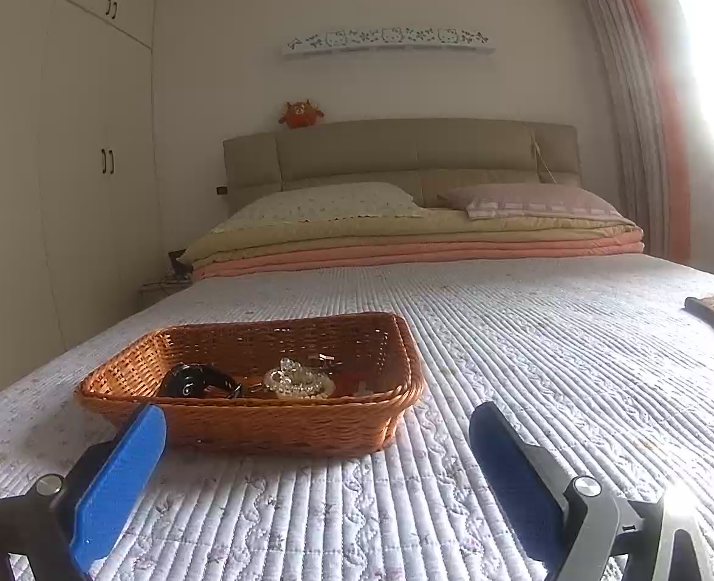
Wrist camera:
Compute the norm of the vector from the black watch at pixel 199,382 to the point at 211,156. Report lengths in centimetres.
=> around 189.5 cm
Camera-to-brown wicker basket at pixel 260,427 range (centimetres)?
=> around 23.9 cm
Quick one: depth of the black watch at pixel 199,382 (centimetres)?
=> around 30.0 cm
How far does the camera sit from the point at 211,156 (centimetres)?
=> around 187.4 cm
the point at 406,147 further from lens than the point at 296,300
Return a boolean.
=> true
Work out how far the point at 389,103 is from the camera's viewpoint. Report lengths in centimetres.
=> around 179.7 cm
